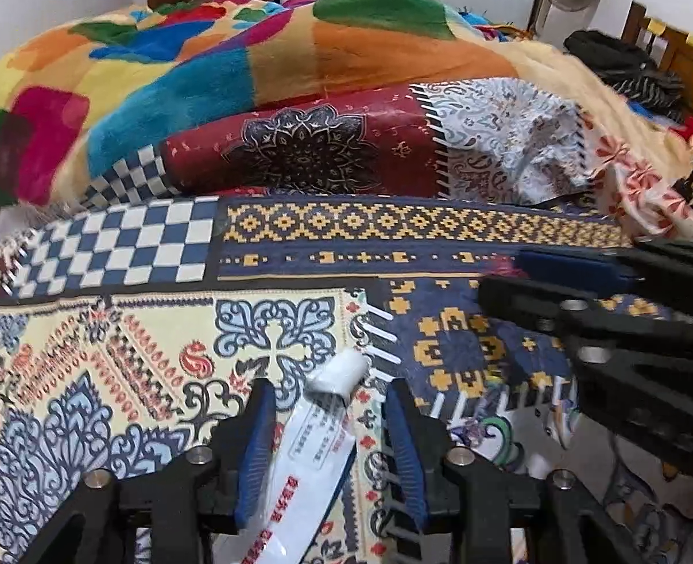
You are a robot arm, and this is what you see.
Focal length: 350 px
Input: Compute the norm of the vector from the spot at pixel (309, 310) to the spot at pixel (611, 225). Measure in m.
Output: Approximately 0.24m.
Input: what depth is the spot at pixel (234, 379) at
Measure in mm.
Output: Approximately 120mm.
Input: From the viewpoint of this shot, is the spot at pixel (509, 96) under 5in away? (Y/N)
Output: N.
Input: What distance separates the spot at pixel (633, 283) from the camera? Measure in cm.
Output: Approximately 10cm.
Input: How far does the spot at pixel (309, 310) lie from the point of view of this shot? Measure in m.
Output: Approximately 0.14m.
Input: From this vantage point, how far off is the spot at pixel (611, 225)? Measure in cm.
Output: Approximately 21cm.
